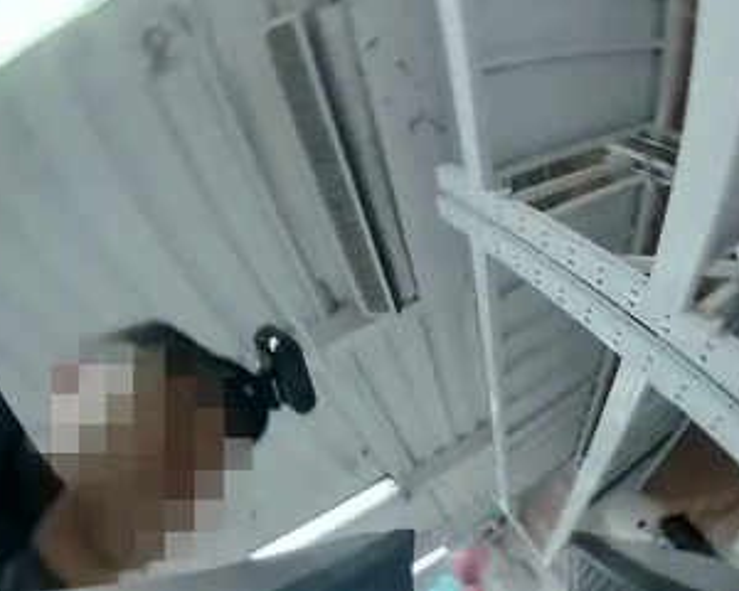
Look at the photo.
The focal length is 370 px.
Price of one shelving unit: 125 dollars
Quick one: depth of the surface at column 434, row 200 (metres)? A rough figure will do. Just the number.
1.6
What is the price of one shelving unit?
125 dollars
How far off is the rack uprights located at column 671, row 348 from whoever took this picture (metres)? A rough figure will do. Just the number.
0.4
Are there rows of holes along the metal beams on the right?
Yes, the metal beams have rows of small holes along them.
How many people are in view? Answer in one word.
One
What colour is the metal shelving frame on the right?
The metal shelving frame is white.
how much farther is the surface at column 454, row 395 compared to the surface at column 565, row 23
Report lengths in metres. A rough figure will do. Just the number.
2.4
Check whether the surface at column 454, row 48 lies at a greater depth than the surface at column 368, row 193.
No.
